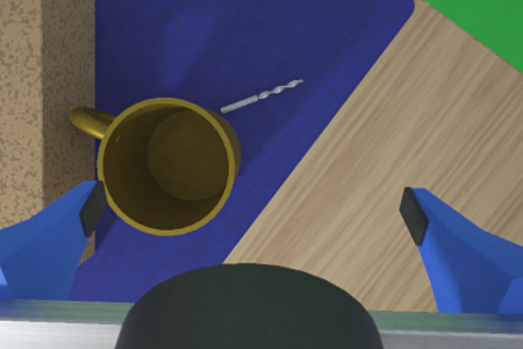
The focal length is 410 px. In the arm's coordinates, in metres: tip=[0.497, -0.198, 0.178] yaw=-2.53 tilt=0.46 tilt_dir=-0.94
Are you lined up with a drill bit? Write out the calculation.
Drill bit: at (258, 97)
Where the gripper would land: (254, 158)
Offset right in the image ≈ 0.002 m
Offset up in the image ≈ 0.046 m
Image right, in the arm's axes = (cos(yaw), sin(yaw)) = (cos(-2.53), sin(-2.53)) = (-0.819, -0.574)
Image up, in the arm's axes = (-sin(yaw), cos(yaw)) = (0.574, -0.819)
Move = offset right * image right + offset up * image up = 0.002 * (-0.819, -0.574) + 0.046 * (0.574, -0.819) = (0.025, -0.039) m
Target = tip + move = (0.497, -0.198) + (0.025, -0.039) = (0.522, -0.237) m
Length of the move = sqrt(0.025^2 + (-0.039)^2) = 0.046 m
Lined up (within 0.02 m)? 0.046 >= 0.02, so no
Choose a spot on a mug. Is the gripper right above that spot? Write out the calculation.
Mug: at (164, 162)
Where the gripper would land: (254, 158)
Offset right in the image ≈ -0.069 m
Offset up in the image ≈ -0.004 m
Image right, in the arm's axes = (cos(yaw), sin(yaw)) = (cos(-2.53), sin(-2.53)) = (-0.819, -0.574)
Image up, in the arm's axes = (-sin(yaw), cos(yaw)) = (0.574, -0.819)
Move = offset right * image right + offset up * image up = -0.069 * (-0.819, -0.574) + (-0.004) * (0.574, -0.819) = (0.054, 0.043) m
Target = tip + move = (0.497, -0.198) + (0.054, 0.043) = (0.551, -0.155) m
Length of the move = sqrt(0.054^2 + 0.043^2) = 0.069 m
Lined up (within 0.02 m)? 0.069 >= 0.02, so no
